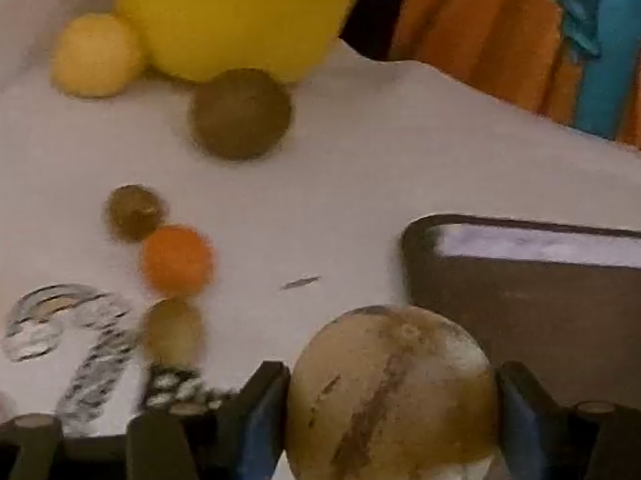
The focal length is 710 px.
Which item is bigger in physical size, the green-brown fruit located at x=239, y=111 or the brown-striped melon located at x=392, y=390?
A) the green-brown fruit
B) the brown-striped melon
A
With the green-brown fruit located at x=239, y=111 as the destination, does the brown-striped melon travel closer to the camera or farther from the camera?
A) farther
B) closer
A
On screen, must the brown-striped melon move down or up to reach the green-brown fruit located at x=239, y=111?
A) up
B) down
A
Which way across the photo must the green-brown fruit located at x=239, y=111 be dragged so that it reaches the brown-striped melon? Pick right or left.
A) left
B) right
B
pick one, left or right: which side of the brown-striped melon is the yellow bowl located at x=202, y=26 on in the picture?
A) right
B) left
B
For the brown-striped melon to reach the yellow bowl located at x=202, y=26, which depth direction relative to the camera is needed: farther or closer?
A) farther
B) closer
A
